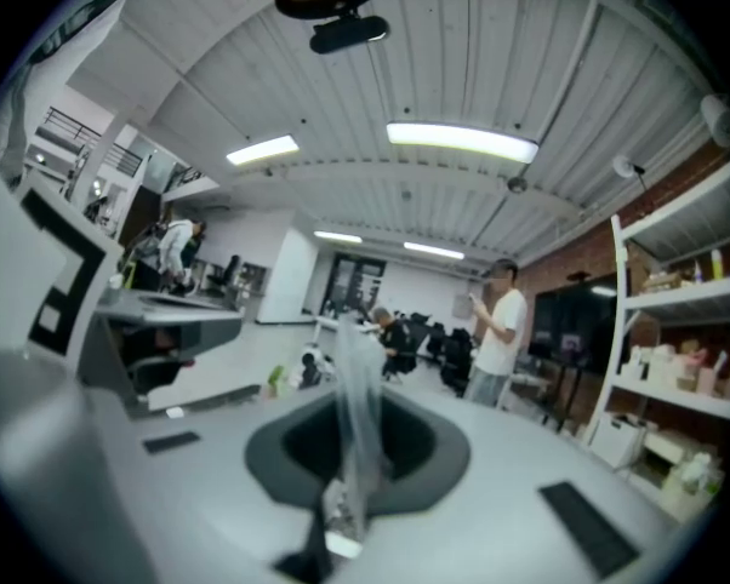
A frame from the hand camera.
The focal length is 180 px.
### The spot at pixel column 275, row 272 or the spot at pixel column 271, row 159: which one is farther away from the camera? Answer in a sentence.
In this photo, of the spot at pixel column 275, row 272 and the spot at pixel column 271, row 159, the more distant one is the spot at pixel column 275, row 272.

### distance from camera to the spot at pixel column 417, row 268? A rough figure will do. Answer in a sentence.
The z-distance from the camera to the spot at pixel column 417, row 268 is 16 ft.

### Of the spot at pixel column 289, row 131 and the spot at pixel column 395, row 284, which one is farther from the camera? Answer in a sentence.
Of the spot at pixel column 395, row 284 and the spot at pixel column 289, row 131, the one farther from the camera is the spot at pixel column 395, row 284.

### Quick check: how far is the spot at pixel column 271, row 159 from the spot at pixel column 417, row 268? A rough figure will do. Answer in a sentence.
A straight line from the spot at pixel column 271, row 159 to the spot at pixel column 417, row 268 would be 14 ft long.

